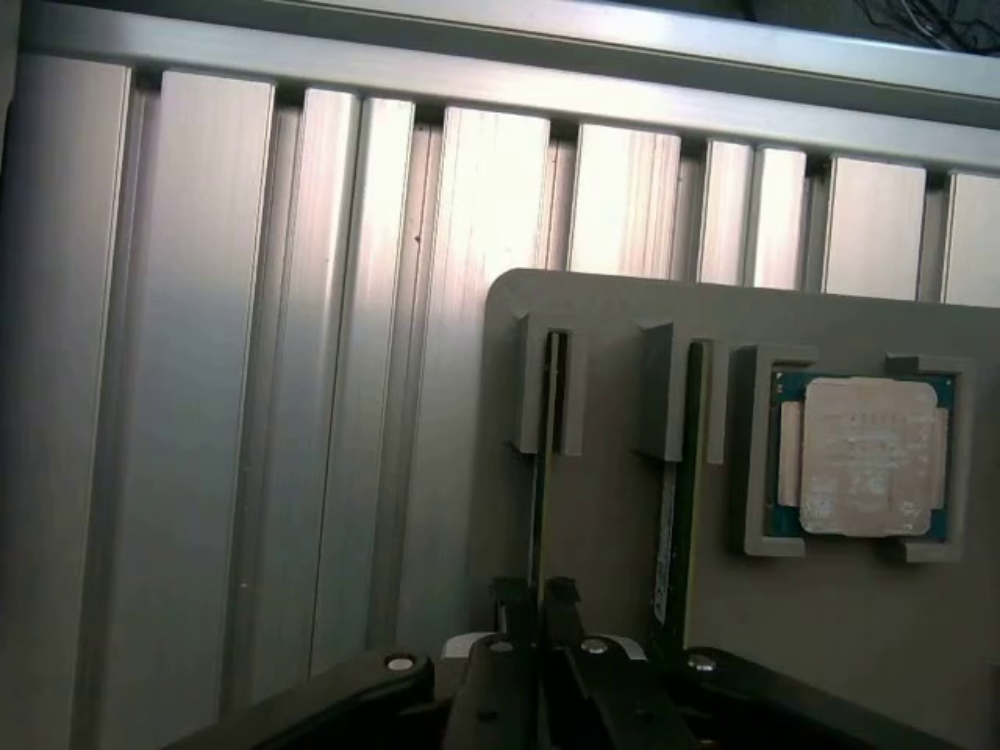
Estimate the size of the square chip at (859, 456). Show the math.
Real size ~ 4.3 cm
Edges: (855, 536), (864, 377)
Apparent size = sqrt((864 - 855)**2 + (536 - 377)**2) = 159 px
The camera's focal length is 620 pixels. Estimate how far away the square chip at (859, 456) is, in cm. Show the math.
Depth = focal length * real size / apparent size = 620 * 4.3 / 159 = 16.8 cm
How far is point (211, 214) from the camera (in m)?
0.172
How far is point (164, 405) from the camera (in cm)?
17.0
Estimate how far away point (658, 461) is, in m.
0.175
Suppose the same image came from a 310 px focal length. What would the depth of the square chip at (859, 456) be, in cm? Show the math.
Depth = focal length * real size / apparent size = 310 * 4.3 / 159 = 8.4 cm
